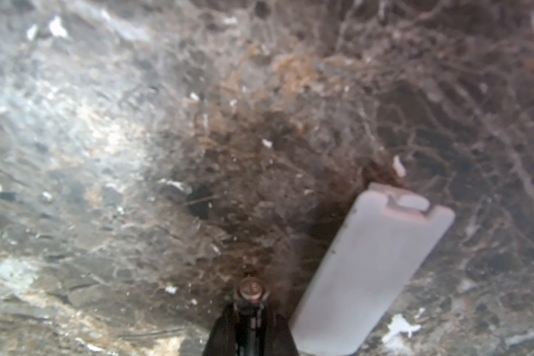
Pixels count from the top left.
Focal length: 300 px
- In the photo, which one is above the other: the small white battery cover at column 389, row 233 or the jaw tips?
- The small white battery cover at column 389, row 233.
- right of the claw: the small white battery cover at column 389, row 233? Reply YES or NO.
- YES.
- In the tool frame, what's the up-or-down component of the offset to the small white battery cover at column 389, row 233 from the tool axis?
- 0.040m up.
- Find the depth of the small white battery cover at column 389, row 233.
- 0.073m.
